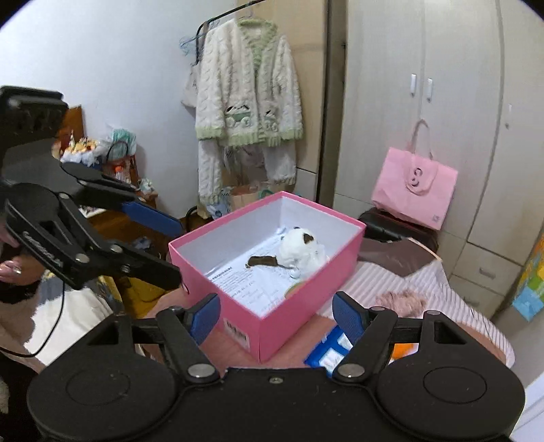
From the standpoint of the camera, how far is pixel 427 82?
73.1cm

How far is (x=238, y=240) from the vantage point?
0.499 metres

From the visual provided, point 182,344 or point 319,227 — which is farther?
point 319,227

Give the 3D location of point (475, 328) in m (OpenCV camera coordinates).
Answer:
(0.391, 0.169, 0.359)

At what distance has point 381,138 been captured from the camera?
3.191ft

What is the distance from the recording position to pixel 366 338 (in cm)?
7.4

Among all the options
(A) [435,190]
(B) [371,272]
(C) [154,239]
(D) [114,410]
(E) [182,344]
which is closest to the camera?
(D) [114,410]

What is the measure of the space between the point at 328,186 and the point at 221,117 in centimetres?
71.0

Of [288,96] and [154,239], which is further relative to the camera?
[154,239]

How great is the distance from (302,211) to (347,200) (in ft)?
2.493

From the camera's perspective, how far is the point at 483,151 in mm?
704

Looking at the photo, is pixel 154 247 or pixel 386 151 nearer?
pixel 386 151

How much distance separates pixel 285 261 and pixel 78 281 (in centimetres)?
39.2

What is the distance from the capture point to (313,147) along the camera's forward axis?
1.330 m

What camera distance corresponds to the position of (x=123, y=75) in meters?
1.040

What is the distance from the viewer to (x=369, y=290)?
458 mm

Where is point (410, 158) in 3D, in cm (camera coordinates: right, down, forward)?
(54.3, -33.5, 88.1)

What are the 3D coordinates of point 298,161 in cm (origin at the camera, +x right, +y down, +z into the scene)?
(13.2, -46.7, 143.6)

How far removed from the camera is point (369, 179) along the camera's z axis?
109.8cm

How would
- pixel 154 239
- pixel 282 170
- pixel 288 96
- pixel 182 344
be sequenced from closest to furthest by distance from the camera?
pixel 182 344
pixel 288 96
pixel 154 239
pixel 282 170

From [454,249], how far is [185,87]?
70.54 inches

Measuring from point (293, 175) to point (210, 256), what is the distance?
1.114m

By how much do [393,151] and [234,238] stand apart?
31.54 inches
